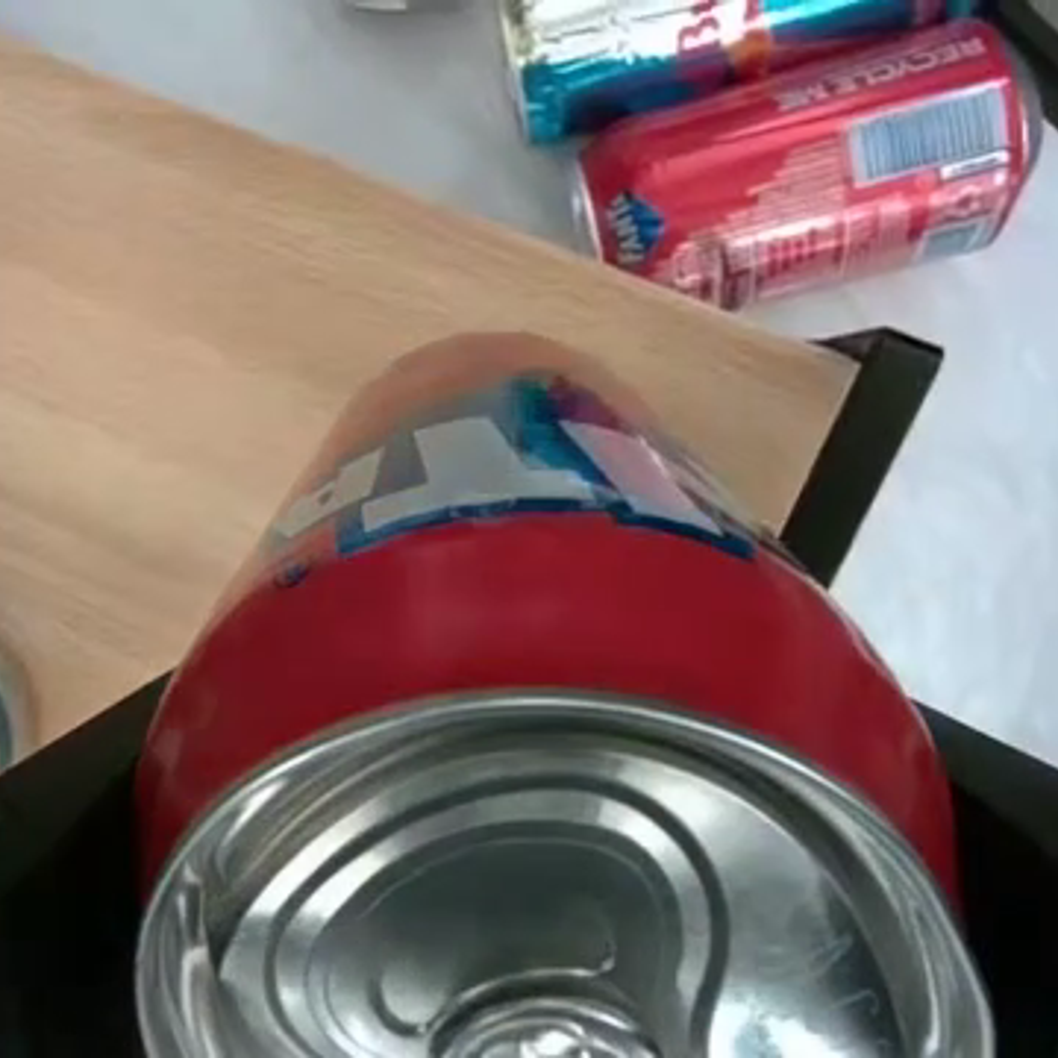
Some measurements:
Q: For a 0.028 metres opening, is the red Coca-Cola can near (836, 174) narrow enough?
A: no
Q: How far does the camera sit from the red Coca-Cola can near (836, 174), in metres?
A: approximately 0.262 metres
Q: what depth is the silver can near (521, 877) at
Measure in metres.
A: approximately 0.068 metres
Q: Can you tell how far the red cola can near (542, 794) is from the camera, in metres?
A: approximately 0.066 metres
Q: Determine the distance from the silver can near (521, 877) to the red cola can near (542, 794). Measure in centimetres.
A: approximately 0.7 centimetres
